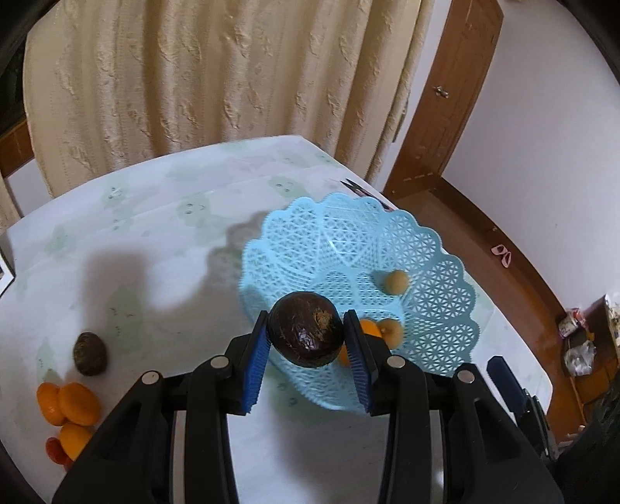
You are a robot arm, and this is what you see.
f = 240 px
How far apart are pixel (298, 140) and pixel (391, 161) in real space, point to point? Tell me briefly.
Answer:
Pixel (391, 161) lies at a distance from pixel (298, 140) of about 1.097m.
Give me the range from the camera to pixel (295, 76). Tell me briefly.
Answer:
Pixel (295, 76) sits 0.543m from the camera.
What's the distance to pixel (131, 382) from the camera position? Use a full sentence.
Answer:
The distance from the camera to pixel (131, 382) comes out to 0.137m.
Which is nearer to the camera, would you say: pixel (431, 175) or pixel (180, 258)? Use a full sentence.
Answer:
Of pixel (431, 175) and pixel (180, 258), the shallower in depth is pixel (180, 258).
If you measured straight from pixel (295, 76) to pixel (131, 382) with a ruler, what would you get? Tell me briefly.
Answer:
The estimated distance from pixel (131, 382) to pixel (295, 76) is 0.751m.
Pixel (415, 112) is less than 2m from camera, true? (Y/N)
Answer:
Y.
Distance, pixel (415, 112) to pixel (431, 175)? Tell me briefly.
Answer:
From pixel (415, 112) to pixel (431, 175) it is 0.948m.
